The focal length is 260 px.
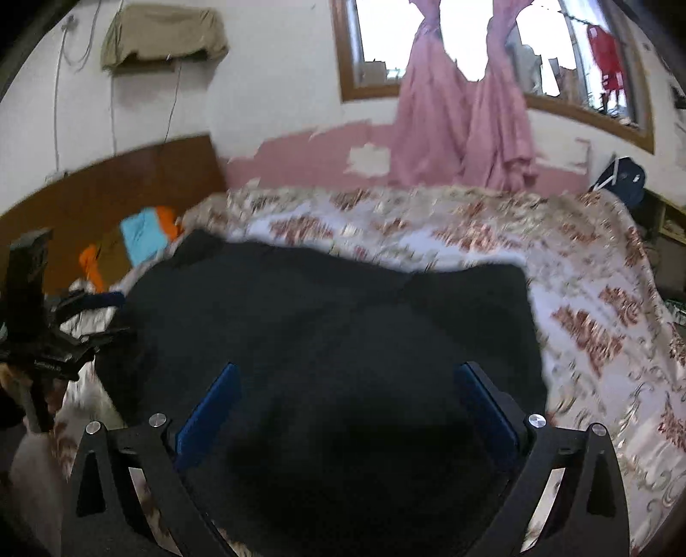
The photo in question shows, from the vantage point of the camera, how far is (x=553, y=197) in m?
0.867

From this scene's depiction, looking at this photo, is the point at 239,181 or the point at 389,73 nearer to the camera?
the point at 389,73

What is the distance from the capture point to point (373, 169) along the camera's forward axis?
1.207 meters

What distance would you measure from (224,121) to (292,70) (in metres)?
0.563

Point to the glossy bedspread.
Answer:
(600, 326)

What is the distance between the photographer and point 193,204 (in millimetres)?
1260

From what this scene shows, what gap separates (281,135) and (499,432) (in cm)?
154.6

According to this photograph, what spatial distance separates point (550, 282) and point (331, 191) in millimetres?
887

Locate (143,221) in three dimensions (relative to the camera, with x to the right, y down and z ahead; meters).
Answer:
(-0.909, -0.307, 0.910)

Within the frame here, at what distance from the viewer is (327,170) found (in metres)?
1.291

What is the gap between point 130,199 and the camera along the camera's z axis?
0.889 meters

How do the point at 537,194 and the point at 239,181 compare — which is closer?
the point at 537,194

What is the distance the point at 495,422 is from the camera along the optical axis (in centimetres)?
7.1

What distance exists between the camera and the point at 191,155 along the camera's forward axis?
1.199 meters

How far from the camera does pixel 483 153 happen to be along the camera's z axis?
2.989ft

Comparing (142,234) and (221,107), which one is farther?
(221,107)

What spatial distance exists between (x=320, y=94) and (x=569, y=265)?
1.299 metres

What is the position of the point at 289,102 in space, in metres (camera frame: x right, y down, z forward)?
(-0.297, -1.005, 1.137)
